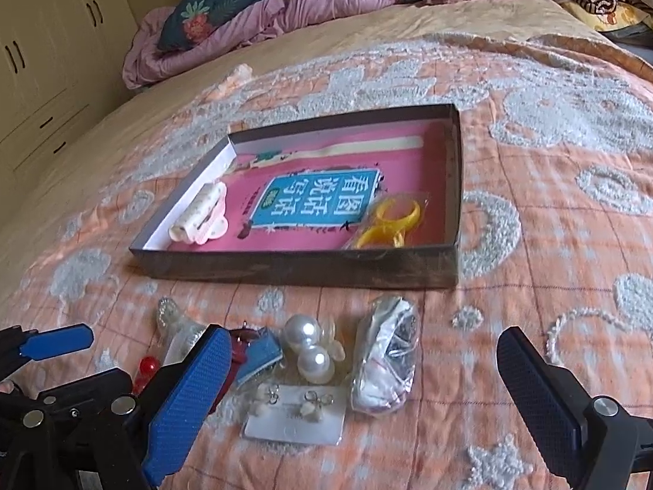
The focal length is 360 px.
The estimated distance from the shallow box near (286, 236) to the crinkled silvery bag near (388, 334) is 151 mm.
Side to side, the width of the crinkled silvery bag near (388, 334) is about 37 mm.
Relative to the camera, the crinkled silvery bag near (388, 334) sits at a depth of 205 mm.
